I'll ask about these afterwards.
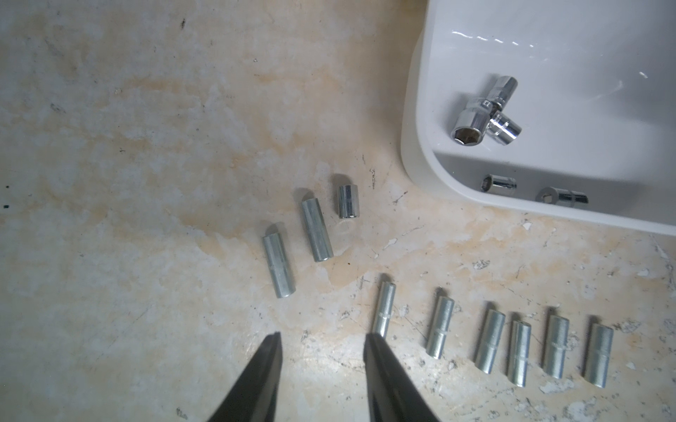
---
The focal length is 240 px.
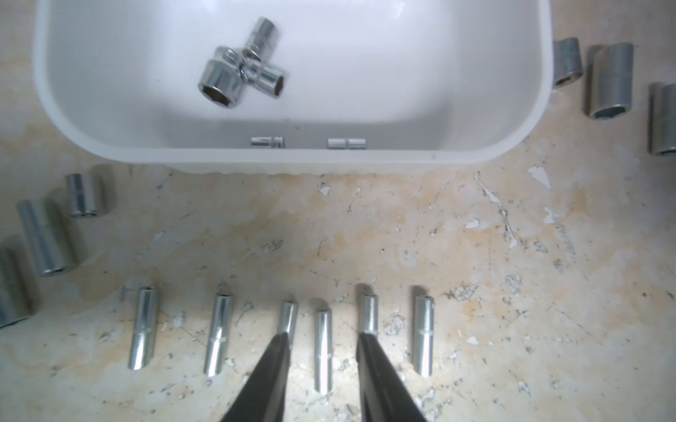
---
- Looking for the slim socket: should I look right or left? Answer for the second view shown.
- left
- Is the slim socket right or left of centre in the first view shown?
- right
